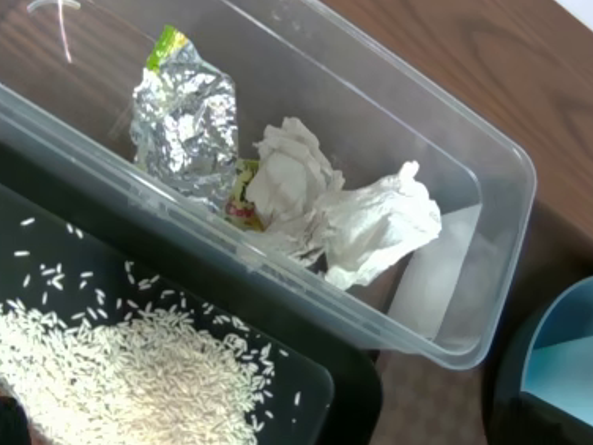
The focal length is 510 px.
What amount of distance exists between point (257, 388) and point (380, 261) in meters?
0.103

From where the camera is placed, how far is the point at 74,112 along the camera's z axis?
29.7cm

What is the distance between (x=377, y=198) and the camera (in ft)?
0.965

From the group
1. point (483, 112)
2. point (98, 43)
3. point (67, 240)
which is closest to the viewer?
point (67, 240)

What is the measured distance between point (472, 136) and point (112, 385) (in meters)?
0.238

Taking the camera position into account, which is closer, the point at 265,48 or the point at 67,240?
the point at 67,240

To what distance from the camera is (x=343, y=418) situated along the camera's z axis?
302mm

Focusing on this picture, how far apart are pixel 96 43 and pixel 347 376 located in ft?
0.843

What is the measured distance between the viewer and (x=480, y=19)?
45.7 centimetres

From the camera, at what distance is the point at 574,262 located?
0.424 m

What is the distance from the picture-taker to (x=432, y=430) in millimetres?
332

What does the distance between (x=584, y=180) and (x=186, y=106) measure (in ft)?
1.150

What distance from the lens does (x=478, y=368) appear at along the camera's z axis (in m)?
0.359

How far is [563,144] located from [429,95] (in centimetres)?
23.5

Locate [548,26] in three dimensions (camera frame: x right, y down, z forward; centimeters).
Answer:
(22.8, -17.9, 48.9)

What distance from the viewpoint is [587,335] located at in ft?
1.297

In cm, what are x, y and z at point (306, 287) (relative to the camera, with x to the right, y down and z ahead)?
(0.4, 2.9, 22.3)

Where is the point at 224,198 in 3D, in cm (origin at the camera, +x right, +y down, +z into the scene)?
(-4.2, -1.4, 29.8)

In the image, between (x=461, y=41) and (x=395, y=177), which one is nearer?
(x=395, y=177)

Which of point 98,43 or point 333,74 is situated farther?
point 98,43

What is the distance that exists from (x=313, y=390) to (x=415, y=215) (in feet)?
0.396

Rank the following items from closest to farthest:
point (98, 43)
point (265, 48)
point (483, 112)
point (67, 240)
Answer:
point (67, 240) → point (265, 48) → point (98, 43) → point (483, 112)

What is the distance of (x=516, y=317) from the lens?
386mm
